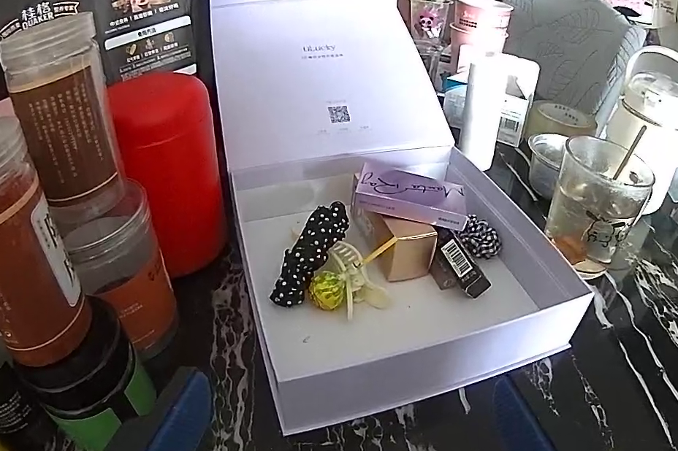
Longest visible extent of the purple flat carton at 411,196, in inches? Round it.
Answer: The actual length of the purple flat carton at 411,196 is close to 4 in.
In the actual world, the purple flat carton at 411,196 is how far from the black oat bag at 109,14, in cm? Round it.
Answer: The distance from the purple flat carton at 411,196 to the black oat bag at 109,14 is 30 cm.
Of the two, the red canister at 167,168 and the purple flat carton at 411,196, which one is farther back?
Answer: As for the red canister at 167,168 and the purple flat carton at 411,196, the farther away is the purple flat carton.
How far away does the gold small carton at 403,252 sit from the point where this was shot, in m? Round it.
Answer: Along the camera's viewing axis, the gold small carton at 403,252 is 0.34 m out.
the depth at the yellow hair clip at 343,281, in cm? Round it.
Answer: The yellow hair clip at 343,281 sits 32 cm from the camera.
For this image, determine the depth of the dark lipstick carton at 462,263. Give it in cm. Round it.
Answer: The dark lipstick carton at 462,263 sits 34 cm from the camera.
